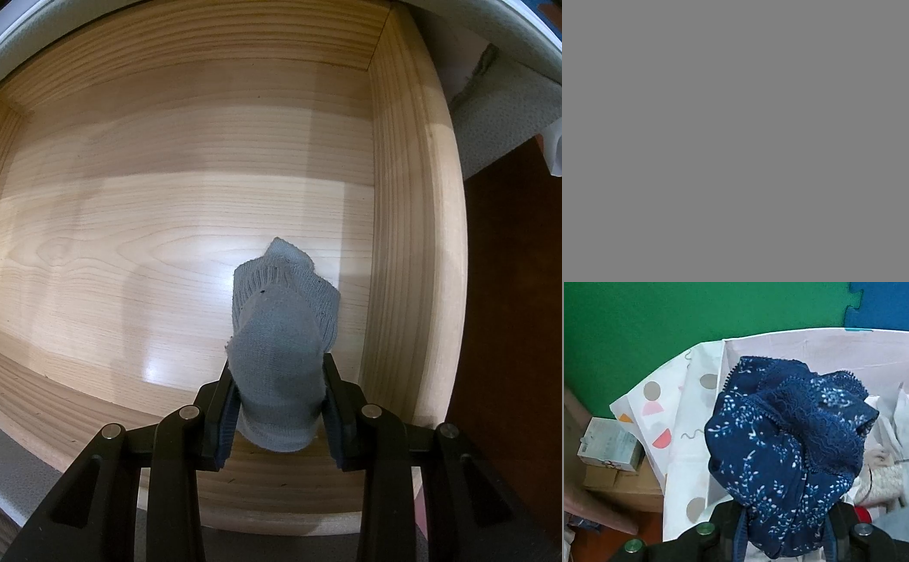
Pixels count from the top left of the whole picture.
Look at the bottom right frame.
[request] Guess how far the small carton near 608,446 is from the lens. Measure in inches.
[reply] 22.3 inches
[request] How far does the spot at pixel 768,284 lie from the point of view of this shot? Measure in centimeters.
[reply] 32.3 centimeters
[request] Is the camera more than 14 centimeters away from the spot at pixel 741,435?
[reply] no
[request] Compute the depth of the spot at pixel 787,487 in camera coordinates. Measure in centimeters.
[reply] 8.7 centimeters
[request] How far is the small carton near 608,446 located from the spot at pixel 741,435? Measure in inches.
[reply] 23.0 inches
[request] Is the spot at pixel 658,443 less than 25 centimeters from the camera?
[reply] no
